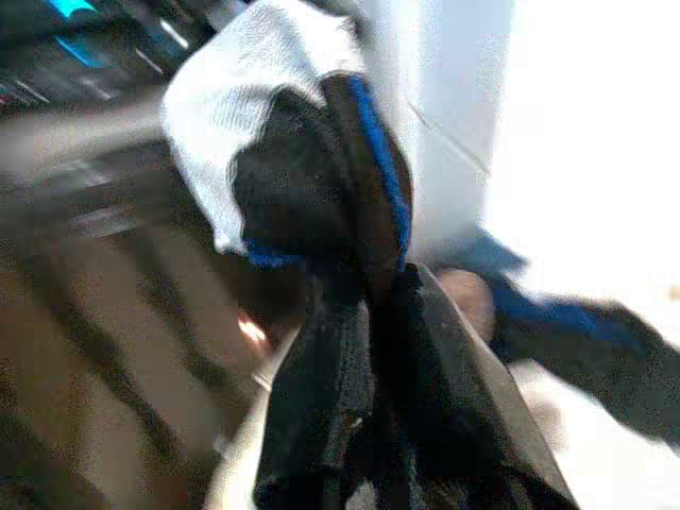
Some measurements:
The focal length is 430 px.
**Question:** Distance of the spot at pixel (401, 239) from the lens?
**Answer:** 0.076 m

**Question:** Distance of the spot at pixel (515, 221) from the lens?
**Answer:** 0.288 m

**Question:** Distance of the spot at pixel (220, 106) from the lens?
**Answer:** 0.098 m

**Question:** Distance of the spot at pixel (496, 106) from the lens?
**Answer:** 0.230 m

**Question:** Distance of the spot at pixel (474, 383) from the lens?
**Answer:** 0.061 m

**Question:** Distance of the spot at pixel (440, 319) from the lens?
**Answer:** 0.068 m

